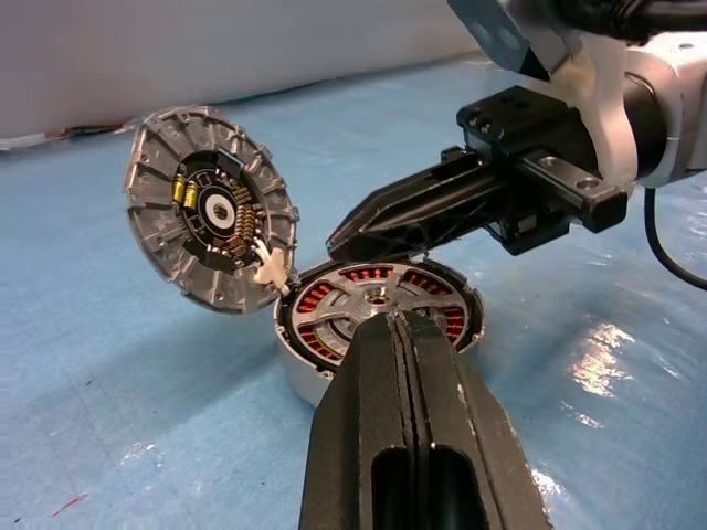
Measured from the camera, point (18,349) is 20.5 centimeters away.
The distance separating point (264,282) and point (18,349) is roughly 13.0 centimeters.
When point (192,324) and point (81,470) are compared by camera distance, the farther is point (192,324).
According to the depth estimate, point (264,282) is 18.7 centimeters from the camera.
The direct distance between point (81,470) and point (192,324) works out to 7.9 centimeters.
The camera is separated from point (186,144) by 16.5 centimeters.
